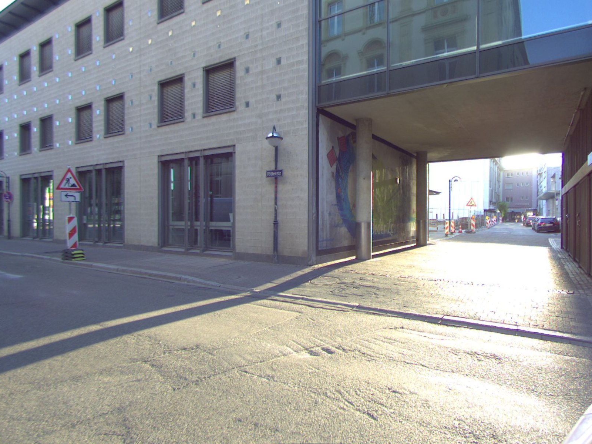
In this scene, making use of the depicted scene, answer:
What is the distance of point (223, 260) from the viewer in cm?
1091

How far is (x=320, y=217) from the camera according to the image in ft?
33.3

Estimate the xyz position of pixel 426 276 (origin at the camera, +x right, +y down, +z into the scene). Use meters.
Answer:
(2.84, 1.15, 7.87)

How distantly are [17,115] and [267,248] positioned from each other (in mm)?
18434

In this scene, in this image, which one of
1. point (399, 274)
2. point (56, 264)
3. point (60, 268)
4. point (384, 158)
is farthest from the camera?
point (384, 158)

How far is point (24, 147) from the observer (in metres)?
20.5

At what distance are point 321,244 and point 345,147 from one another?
126 inches

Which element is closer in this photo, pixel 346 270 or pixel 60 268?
pixel 346 270

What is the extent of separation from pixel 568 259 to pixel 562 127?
4398 mm

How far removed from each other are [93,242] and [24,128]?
9.39 m

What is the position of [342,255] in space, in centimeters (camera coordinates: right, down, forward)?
(144, 100, 1127)

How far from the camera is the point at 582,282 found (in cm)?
717

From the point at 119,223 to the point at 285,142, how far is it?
897 centimetres

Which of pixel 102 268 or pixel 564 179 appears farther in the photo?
pixel 564 179

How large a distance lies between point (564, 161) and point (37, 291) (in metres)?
19.6

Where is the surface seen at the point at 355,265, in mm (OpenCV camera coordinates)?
(1575, 1097, 9644)

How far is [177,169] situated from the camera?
15789 millimetres

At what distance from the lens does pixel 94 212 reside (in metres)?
16.2

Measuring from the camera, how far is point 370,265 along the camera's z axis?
9.57 metres

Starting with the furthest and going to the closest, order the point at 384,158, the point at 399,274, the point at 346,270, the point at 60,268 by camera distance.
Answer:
the point at 384,158
the point at 60,268
the point at 346,270
the point at 399,274

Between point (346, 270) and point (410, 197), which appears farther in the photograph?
point (410, 197)

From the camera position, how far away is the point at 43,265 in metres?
11.4

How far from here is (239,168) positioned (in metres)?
11.3
